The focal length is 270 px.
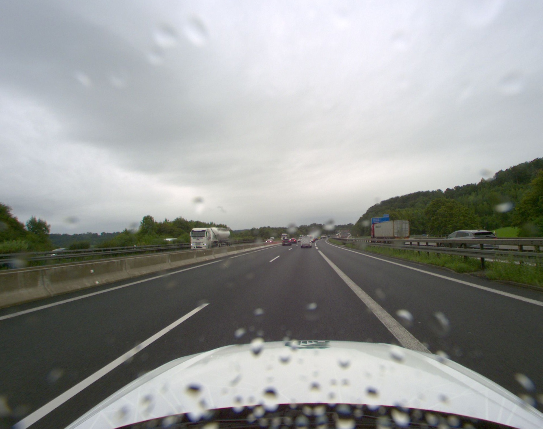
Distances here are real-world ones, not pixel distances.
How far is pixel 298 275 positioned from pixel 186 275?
16.9 ft

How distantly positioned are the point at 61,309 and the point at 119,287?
2989mm

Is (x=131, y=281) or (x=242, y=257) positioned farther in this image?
(x=242, y=257)

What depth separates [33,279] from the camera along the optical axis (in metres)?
8.18

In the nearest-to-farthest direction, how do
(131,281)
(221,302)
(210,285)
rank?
(221,302) → (210,285) → (131,281)

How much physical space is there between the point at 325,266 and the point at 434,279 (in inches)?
232

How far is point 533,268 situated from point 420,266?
541 centimetres

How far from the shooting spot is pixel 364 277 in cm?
995

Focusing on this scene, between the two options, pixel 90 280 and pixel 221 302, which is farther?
pixel 90 280

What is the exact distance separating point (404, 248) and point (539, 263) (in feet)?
37.7

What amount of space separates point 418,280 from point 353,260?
8.88m

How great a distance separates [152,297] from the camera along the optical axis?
7.83 meters

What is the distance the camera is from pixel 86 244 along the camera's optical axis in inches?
1269

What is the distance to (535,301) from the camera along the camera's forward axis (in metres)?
5.40

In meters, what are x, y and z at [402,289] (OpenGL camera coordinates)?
(3.74, -2.10, -7.27)

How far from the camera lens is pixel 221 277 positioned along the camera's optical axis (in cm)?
1122

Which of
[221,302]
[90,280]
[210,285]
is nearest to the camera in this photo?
[221,302]

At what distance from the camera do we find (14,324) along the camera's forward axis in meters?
5.67

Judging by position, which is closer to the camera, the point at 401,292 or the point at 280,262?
the point at 401,292

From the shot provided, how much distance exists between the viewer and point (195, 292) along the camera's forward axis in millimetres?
8327

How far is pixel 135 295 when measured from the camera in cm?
819

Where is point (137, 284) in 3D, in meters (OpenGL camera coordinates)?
(-4.74, -2.50, -10.34)

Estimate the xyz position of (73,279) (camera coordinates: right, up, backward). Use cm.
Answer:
(-623, -208, -947)
